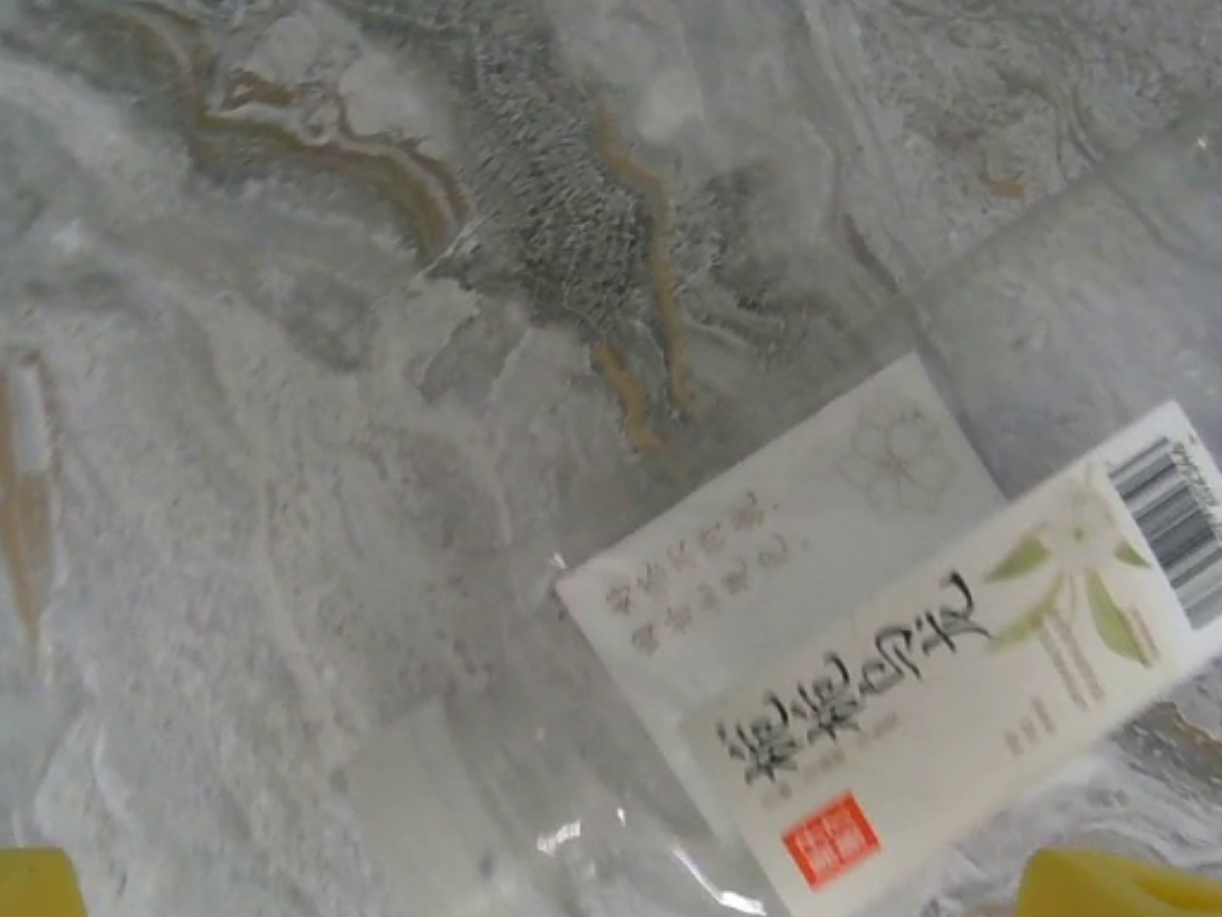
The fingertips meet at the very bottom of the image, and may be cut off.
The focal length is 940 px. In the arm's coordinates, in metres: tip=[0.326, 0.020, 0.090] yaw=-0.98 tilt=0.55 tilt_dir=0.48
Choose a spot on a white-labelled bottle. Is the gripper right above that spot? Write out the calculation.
White-labelled bottle: pixel (877, 669)
Going straight down, the gripper lands at: (517, 788)
Error right in the picture ≈ 0.046 m
Error up in the picture ≈ 0.021 m
Picture right, in the arm's axes = (cos(yaw), sin(yaw)) = (cos(-0.98), sin(-0.98)) = (0.557, -0.830)
Picture up, in the arm's axes = (-sin(yaw), cos(yaw)) = (0.830, 0.557)
Move = error right × picture right + error up × picture up = 0.046 × (0.557, -0.830) + 0.021 × (0.830, 0.557) = (0.043, -0.026) m
Goal = tip + move = (0.326, 0.020) + (0.043, -0.026) = (0.369, -0.006) m
Length of the move = √(0.043² + (-0.026)²) = 0.050 m
Lined up (within 0.02 m)? 0.050 ≥ 0.02, so no
